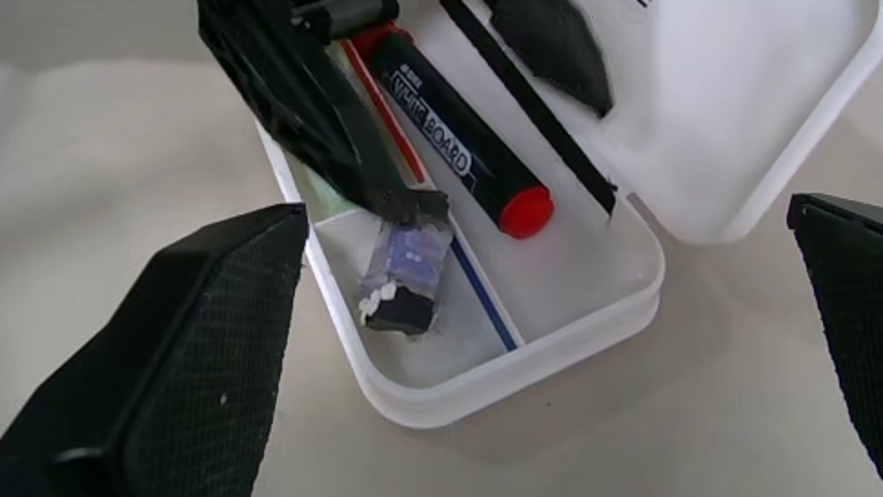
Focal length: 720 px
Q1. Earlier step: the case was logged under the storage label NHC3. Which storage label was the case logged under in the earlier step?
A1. NHC3

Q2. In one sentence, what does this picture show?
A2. It shows a close view of an open white case with a whiteboard marker and a small wrapped item inside, with black gripper parts at the edges of the frame.

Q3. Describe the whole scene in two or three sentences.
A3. An open white plastic case with compartments lies on a pale surface, holding a dark whiteboard marker with red ends and a small item in a clear purplish wrapper. Black gripper parts come in from the left and right edges, and another dark object hangs over the case near the top.

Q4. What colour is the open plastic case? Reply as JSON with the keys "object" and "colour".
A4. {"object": "plastic case", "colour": "white"}

Q5. width of the red marker at (452, 142)?
A5. 1.7 centimeters

